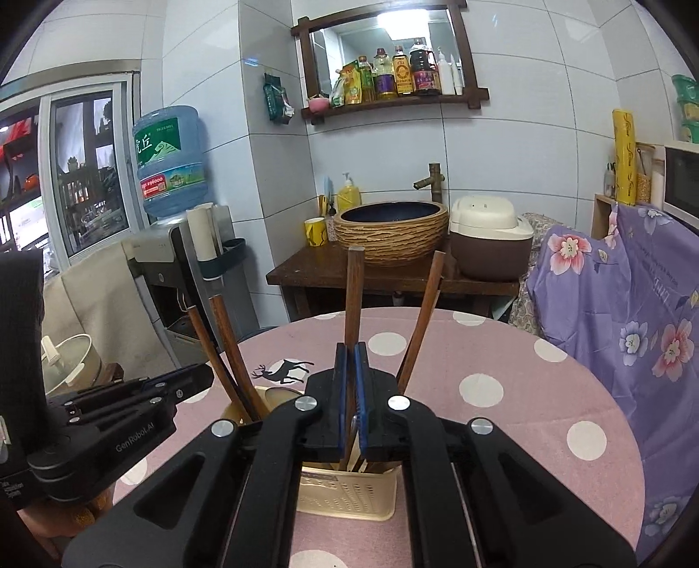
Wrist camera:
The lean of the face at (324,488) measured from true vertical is 2°.
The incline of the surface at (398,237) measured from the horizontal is 84°.
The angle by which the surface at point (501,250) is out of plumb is 10°.
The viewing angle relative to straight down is 65°.
